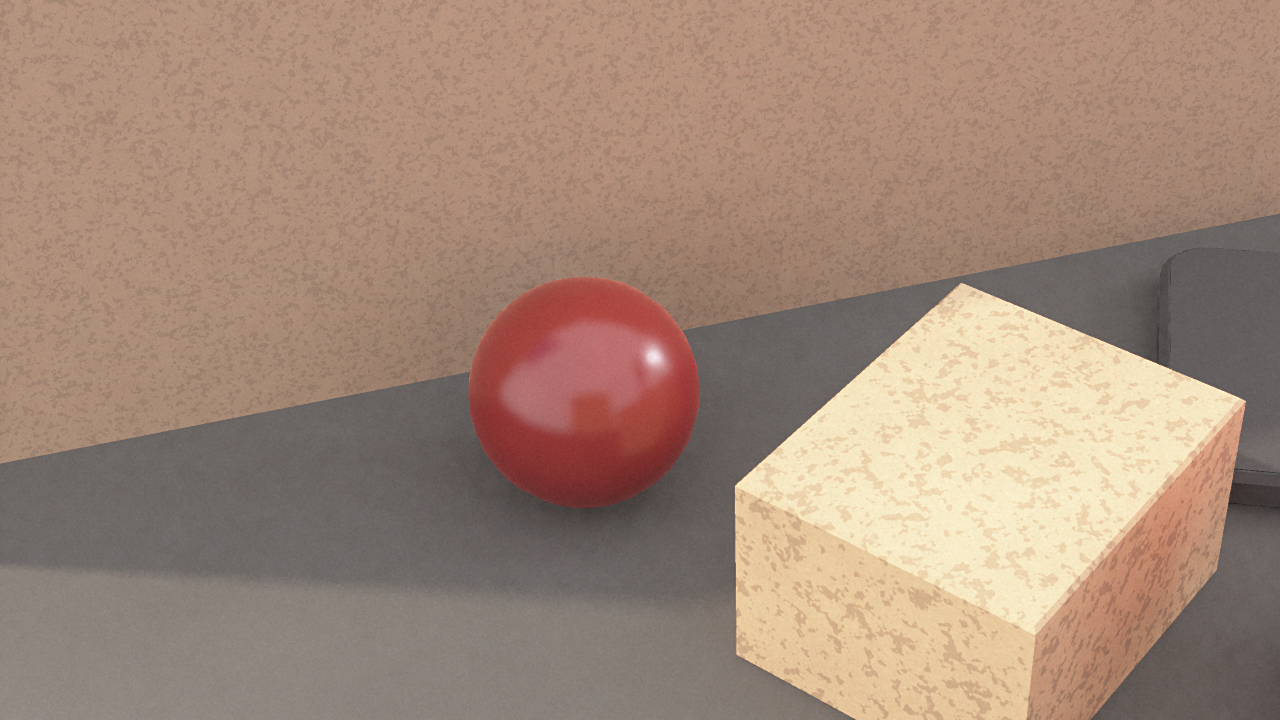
Which one is more distant from the lens: the point at (695, 94) or the box at (983, 522)? -> My answer is the point at (695, 94).
What's the z-distance of the ball at (583, 392) from the camera in cm? -> 39.7 cm, roughly.
I need to know which of the point at (361, 283) and the point at (864, 557) is farther from the camera. -> Farther: the point at (361, 283)
Give me the range from the camera to the point at (94, 79). (in cm) -> Looks like 39.7 cm.
Estimate the camera's range to the point at (616, 482). (in cm) -> It's about 40.6 cm away.
What's the length of the vector from the point at (616, 482) to the box at (983, 522) in cm? -> Around 7.6 cm, point to point.
Tell me how far into the scene the point at (301, 302) sits, measured from the camera. (in cm) -> Roughly 43.7 cm.
Let me know the depth of the point at (1227, 396). (in cm) -> Roughly 38.1 cm from the viewpoint.
